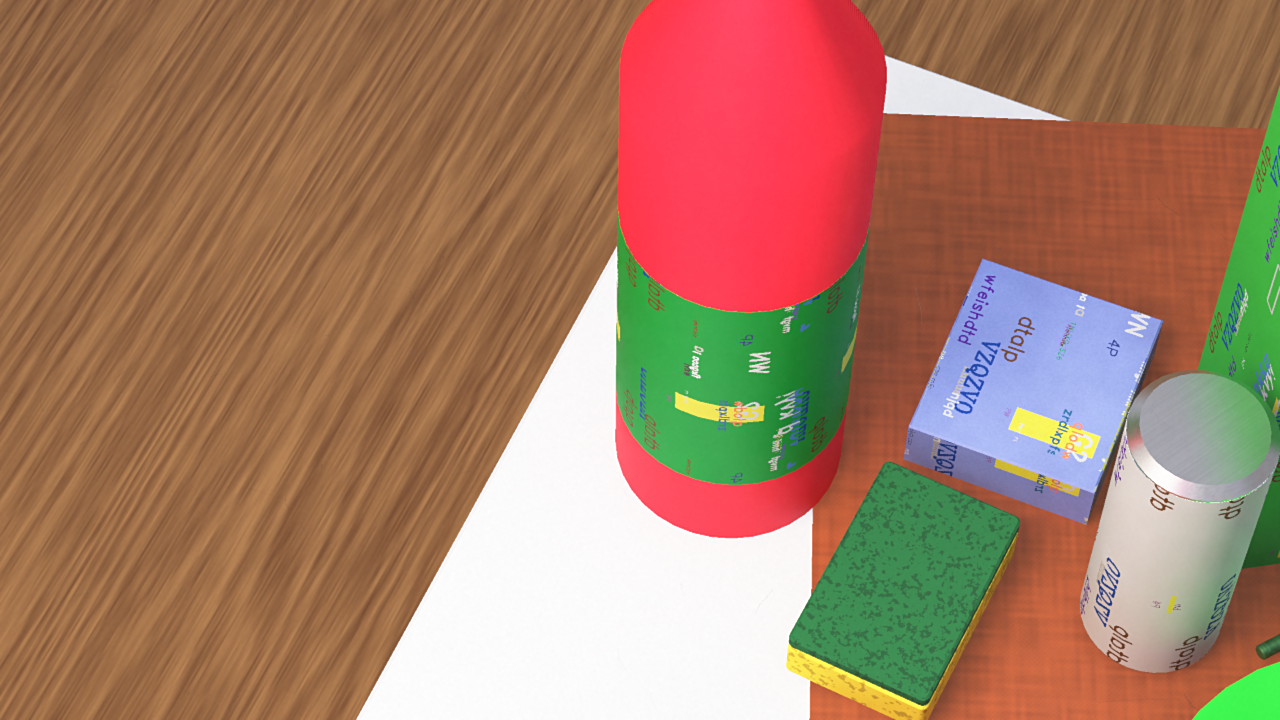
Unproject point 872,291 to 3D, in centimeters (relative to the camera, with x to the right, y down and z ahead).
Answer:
(9.3, -2.7, 130.3)

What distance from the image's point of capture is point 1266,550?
1226 millimetres

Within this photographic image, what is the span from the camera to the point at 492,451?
216.8 cm

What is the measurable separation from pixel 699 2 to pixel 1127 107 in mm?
1347

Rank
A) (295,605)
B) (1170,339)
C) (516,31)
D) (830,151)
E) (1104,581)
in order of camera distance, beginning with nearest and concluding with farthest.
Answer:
(830,151) → (1104,581) → (1170,339) → (295,605) → (516,31)

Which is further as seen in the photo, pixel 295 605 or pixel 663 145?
pixel 295 605

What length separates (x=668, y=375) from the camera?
1159 mm

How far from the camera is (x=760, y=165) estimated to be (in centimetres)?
104.3

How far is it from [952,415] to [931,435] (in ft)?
0.039

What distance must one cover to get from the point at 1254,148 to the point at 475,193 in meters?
1.009

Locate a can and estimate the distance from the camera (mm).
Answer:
[1178,519], 1114 mm

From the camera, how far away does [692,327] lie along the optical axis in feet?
3.691

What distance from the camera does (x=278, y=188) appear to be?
89.89 inches

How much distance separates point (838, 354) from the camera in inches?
45.87

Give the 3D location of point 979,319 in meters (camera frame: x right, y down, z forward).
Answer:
(0.132, -0.016, 1.266)

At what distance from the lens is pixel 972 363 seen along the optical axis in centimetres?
125.5

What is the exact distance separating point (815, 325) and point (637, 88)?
0.123 metres

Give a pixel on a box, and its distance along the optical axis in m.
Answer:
(1033, 391), 1.248 m

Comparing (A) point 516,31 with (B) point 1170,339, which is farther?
(A) point 516,31
